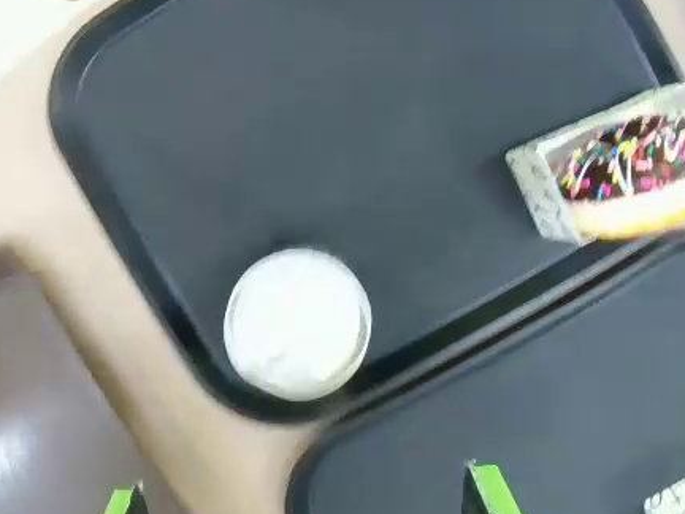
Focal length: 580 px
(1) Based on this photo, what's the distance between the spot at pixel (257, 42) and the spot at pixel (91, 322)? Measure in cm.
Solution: 18.7
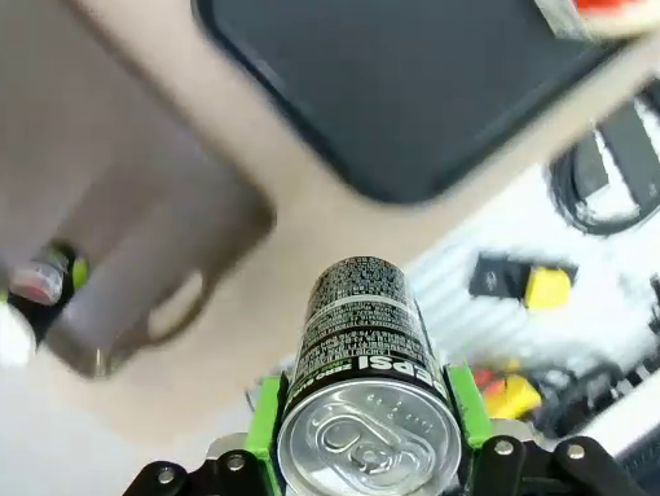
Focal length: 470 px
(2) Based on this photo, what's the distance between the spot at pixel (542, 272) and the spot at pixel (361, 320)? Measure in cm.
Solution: 49.0
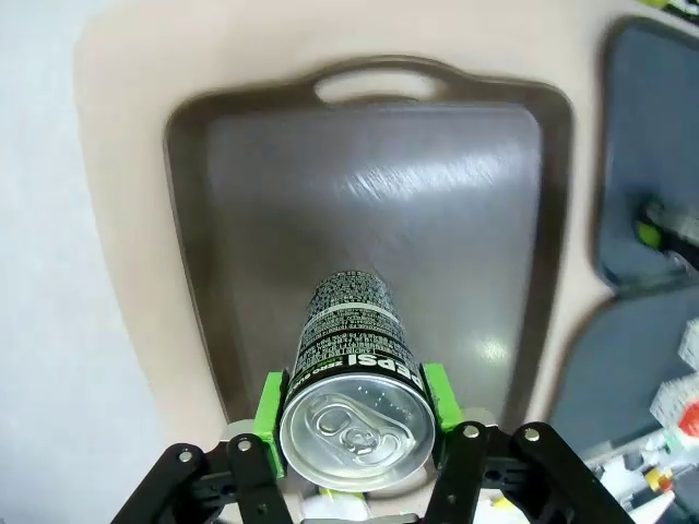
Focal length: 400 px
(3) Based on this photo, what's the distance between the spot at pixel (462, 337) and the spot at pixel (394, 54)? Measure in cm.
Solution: 23.4
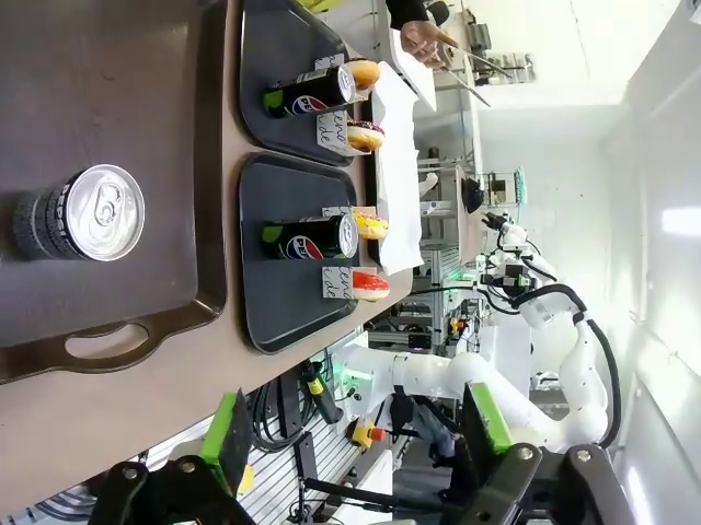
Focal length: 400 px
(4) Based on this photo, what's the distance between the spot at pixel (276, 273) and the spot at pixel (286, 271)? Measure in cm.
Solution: 2.4
